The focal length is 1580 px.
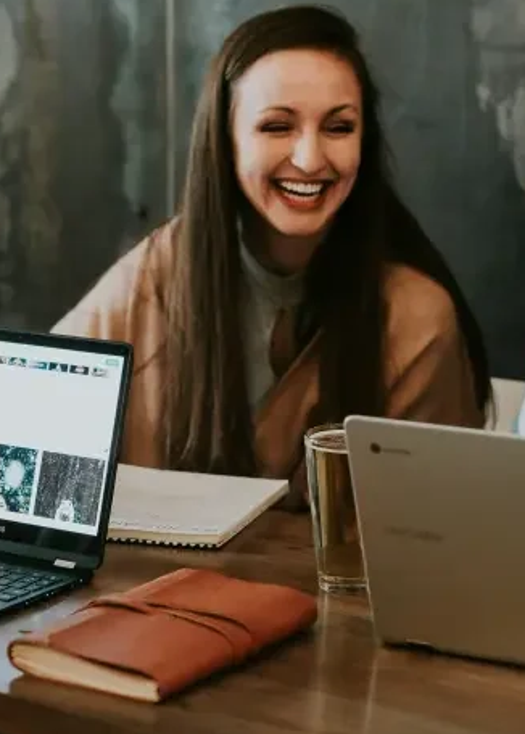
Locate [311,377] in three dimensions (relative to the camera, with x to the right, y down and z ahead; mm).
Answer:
(73, 16, 2349)

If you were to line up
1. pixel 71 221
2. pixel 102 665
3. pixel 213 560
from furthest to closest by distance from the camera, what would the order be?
1. pixel 71 221
2. pixel 213 560
3. pixel 102 665

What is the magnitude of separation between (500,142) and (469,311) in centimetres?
25

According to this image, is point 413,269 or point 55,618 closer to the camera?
point 55,618

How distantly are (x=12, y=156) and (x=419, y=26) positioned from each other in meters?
0.86

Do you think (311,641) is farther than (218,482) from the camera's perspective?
No

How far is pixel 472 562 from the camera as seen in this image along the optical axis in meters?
1.39

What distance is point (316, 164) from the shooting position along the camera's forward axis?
7.65 ft

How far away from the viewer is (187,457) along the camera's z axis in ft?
7.66

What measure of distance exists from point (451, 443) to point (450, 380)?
0.97 m

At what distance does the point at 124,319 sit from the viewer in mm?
2551

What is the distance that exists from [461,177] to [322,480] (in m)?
0.80

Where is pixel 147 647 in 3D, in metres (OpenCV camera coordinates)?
(-0.10, 0.24, 1.36)

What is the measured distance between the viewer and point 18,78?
2790mm

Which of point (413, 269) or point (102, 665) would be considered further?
point (413, 269)

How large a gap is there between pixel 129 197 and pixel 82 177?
0.12 metres

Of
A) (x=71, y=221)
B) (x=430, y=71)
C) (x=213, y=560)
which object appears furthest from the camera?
(x=71, y=221)

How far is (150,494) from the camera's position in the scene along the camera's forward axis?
1939 millimetres

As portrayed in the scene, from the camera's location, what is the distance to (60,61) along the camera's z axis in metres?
2.74

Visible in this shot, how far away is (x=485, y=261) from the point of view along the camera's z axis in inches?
90.7

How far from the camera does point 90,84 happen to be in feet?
8.90

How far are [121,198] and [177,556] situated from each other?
1.04 m

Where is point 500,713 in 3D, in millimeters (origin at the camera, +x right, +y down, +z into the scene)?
(198, 289, 1309)
